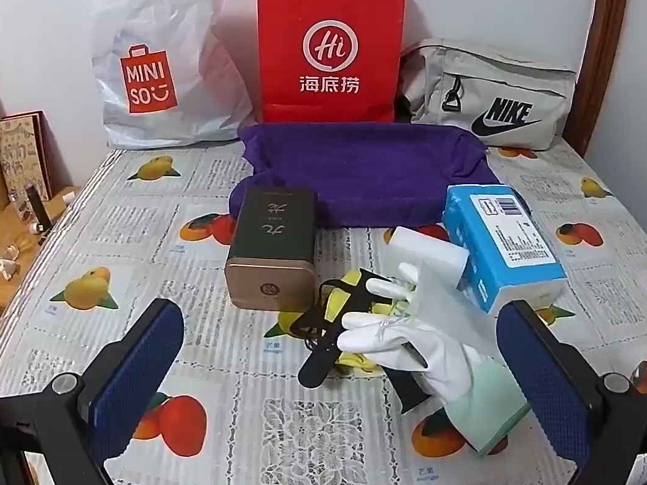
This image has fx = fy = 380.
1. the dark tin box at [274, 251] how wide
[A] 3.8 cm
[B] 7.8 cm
[B] 7.8 cm
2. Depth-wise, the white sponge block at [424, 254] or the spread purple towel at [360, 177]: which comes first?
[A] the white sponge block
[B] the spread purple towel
[A] the white sponge block
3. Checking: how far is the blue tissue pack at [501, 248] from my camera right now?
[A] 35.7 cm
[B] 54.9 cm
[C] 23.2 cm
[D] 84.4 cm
[A] 35.7 cm
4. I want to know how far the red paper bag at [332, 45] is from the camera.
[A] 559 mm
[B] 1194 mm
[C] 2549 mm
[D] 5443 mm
[A] 559 mm
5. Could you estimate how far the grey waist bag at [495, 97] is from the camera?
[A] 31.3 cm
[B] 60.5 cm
[B] 60.5 cm
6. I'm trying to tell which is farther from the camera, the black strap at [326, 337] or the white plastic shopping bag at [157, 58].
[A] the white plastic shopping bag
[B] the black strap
[A] the white plastic shopping bag
